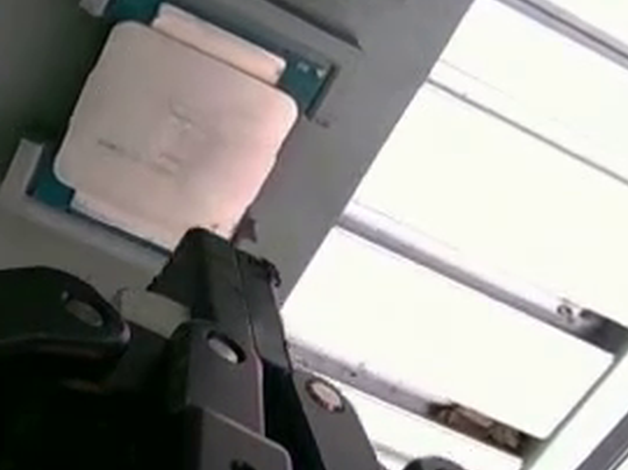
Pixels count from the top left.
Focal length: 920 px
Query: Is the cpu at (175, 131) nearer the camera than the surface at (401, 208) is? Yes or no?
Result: Yes
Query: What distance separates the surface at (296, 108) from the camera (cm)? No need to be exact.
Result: 20 cm
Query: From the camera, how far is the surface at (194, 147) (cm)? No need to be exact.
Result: 20 cm
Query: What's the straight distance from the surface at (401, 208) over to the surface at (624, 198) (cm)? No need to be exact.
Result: 5 cm
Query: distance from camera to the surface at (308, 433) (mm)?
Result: 116 mm
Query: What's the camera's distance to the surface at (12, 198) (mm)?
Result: 200 mm
